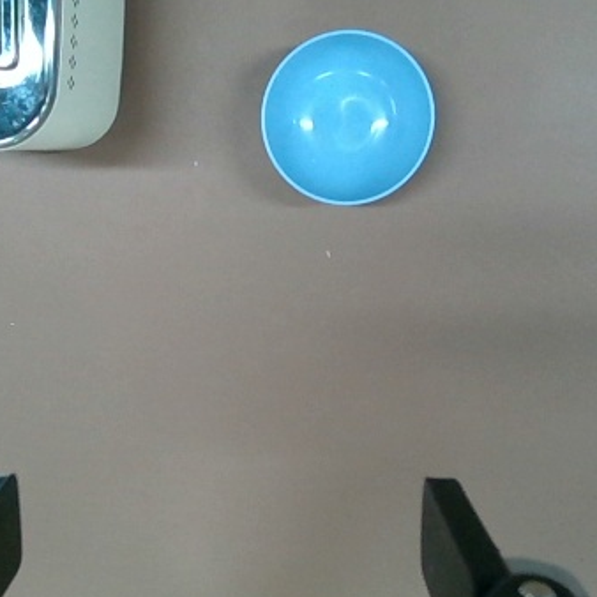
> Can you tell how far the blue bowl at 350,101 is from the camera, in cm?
56.5 cm
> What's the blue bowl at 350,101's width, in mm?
136 mm
